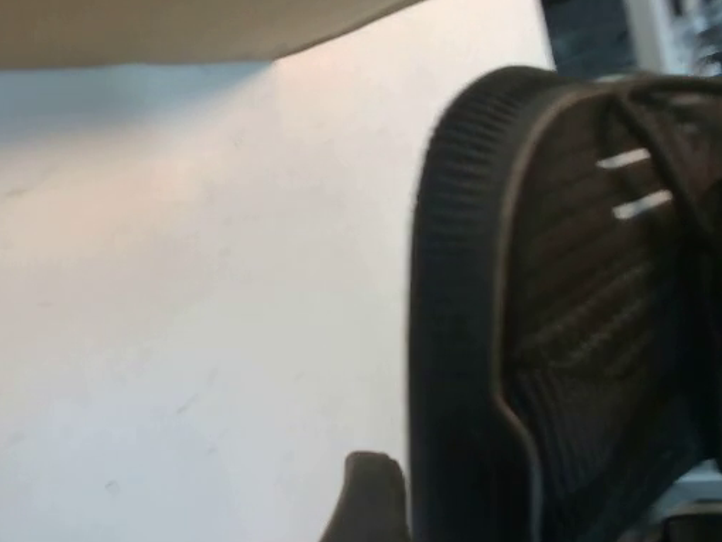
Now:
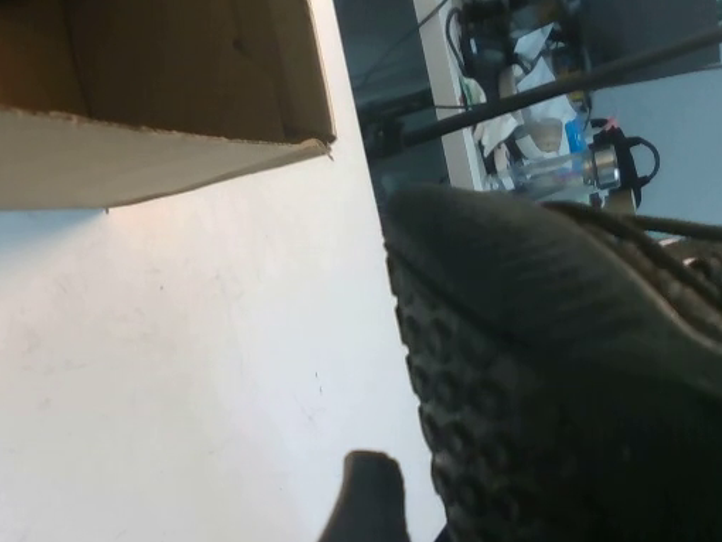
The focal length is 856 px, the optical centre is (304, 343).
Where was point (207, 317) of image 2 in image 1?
[375, 169]
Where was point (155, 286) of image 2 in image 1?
[323, 137]
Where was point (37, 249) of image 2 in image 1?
[212, 101]
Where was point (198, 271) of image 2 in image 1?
[365, 121]
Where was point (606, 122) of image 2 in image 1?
out of view
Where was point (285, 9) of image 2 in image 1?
out of view
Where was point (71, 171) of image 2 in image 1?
[241, 5]
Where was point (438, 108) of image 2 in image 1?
out of view
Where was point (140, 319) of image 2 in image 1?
[311, 169]
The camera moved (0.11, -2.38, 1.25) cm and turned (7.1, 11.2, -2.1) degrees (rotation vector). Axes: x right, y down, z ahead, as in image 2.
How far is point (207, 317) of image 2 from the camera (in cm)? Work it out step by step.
Match in image 1: (375, 169)
Lens distortion: small
With the camera's turn undone = (375, 169) rotated by (-7.1, -11.2, 2.1) degrees = (211, 277)
Shift in y = 277 - 317 = -40 px
Pixels from centre = 277 - 343 = -66 px
Depth = (focal length * move down - pixels from centre * move ahead) / shift = (856 * (-2.38) - (-66) * 1.25) / (-40) = (-2037.28 - (-82.5)) / (-40) = -1954.78 / (-40) = 48.9 cm
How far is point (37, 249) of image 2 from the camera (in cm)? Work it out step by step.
Match in image 1: (212, 101)
Lens distortion: small
With the camera's turn undone = (212, 101) rotated by (-7.1, -11.2, 2.1) degrees = (49, 199)
Shift in y = 199 - 249 = -50 px
Pixels from centre = 199 - 343 = -144 px
Depth = (focal length * move down - pixels from centre * move ahead) / shift = (856 * (-2.38) - (-144) * 1.25) / (-50) = (-2037.28 - (-180)) / (-50) = -1857.28 / (-50) = 37.1 cm
